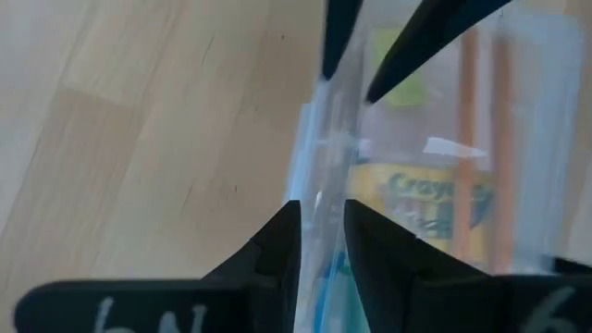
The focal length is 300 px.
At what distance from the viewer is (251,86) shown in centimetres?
17.4

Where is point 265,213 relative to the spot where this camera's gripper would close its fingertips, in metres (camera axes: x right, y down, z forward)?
(-0.027, 0.009, 0.065)

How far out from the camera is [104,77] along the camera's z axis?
6.42 inches

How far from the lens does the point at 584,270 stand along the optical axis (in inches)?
7.82

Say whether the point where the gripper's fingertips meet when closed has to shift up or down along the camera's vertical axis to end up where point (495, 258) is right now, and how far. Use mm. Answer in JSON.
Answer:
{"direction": "down", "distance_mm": 43}

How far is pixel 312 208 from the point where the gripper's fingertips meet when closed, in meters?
0.072

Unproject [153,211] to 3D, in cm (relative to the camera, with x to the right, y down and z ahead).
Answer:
(-7.8, 2.5, 16.5)

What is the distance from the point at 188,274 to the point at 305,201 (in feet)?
0.257

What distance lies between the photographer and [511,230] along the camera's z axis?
198 mm

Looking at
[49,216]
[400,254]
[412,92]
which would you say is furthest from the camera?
[412,92]

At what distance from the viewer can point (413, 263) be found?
6.1cm

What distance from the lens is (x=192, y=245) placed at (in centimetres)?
16.8

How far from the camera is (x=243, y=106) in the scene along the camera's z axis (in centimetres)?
17.4

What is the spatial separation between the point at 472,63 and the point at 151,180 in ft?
0.696

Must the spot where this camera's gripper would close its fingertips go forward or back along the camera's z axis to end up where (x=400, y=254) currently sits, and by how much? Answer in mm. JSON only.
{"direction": "back", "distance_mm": 45}

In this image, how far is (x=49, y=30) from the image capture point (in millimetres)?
160

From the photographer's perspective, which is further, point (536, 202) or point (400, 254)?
point (536, 202)

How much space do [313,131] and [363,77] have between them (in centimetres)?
4.7

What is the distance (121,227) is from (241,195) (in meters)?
0.067

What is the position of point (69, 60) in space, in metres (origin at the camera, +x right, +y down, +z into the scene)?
(-0.122, -0.057, 0.161)

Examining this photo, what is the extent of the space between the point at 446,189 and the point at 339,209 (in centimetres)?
7.2

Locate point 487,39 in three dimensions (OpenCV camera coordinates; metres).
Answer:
(0.128, -0.084, 0.195)

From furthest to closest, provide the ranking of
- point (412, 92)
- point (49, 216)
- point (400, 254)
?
1. point (412, 92)
2. point (49, 216)
3. point (400, 254)

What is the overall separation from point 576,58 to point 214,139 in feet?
0.820

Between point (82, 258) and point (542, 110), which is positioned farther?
point (542, 110)

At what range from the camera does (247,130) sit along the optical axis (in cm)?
17.4

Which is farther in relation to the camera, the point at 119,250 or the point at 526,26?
the point at 526,26
